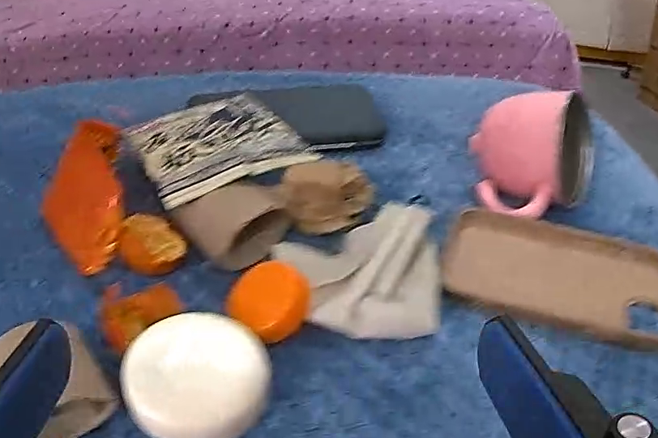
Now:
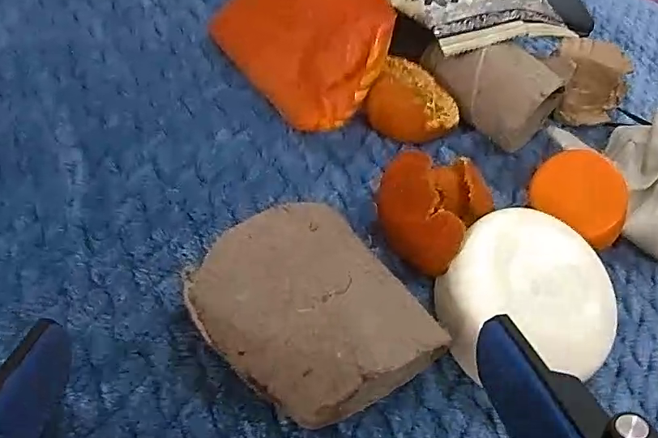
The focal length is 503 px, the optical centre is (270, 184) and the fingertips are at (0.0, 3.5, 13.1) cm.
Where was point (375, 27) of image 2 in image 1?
[109, 201]
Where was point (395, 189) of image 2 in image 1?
[104, 313]
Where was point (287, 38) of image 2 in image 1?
[74, 212]
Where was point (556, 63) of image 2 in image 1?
[280, 190]
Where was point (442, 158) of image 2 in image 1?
[151, 286]
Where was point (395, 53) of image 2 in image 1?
[139, 211]
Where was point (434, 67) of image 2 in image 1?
[172, 215]
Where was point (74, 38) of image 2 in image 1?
out of view
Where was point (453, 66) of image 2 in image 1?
[184, 212]
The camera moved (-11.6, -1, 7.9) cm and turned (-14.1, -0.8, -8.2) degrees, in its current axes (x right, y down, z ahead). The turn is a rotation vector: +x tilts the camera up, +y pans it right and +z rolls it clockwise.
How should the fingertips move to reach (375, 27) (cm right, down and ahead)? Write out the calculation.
Match in image 1: (109, 201)
Lens distortion: small
Corrected for the turn = (109, 201) rotated by (14.1, 0.8, 8.2) degrees = (121, 53)
Parallax in x = 121 - 375 = -254 px
Pixels from centre = 121 - 270 = -149 px
Depth = (focal length * move right - pixels from centre * move ahead) / parallax = (503 * (-11.6) - (-149) * 7.9) / (-254) = (-5834.8 - (-1177.1)) / (-254) = -4657.7 / (-254) = 18.3 cm
Right of the camera ≈ 4.0 cm
Down from the camera ≈ -6.0 cm
Offset = (right, down, depth) - fingertips = (4.0, -6.0, 18.3) - (0.0, 3.5, 13.1) = (4.0, -9.5, 5.2) cm
Between the fingers? no
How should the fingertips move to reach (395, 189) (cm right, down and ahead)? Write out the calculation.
Match in image 1: (104, 313)
Lens distortion: noticeable, but triangulation still works here
Corrected for the turn = (104, 313) rotated by (14.1, 0.8, 8.2) degrees = (108, 163)
Parallax in x = 108 - 395 = -287 px
Pixels from centre = 108 - 270 = -162 px
Depth = (focal length * move right - pixels from centre * move ahead) / parallax = (503 * (-11.6) - (-162) * 7.9) / (-287) = (-5834.8 - (-1279.8)) / (-287) = -4555 / (-287) = 15.9 cm
Right of the camera = (x - centre x) * depth / focal length = (395 - 270) * 15.9 / 503 = 4.0 cm
Down from the camera = (y - centre y) * depth / focal length = (189 - 184) * 15.9 / 503 = 0.2 cm
Offset = (right, down, depth) - fingertips = (4.0, 0.2, 15.9) - (0.0, 3.5, 13.1) = (4.0, -3.3, 2.8) cm
Between the fingers? no
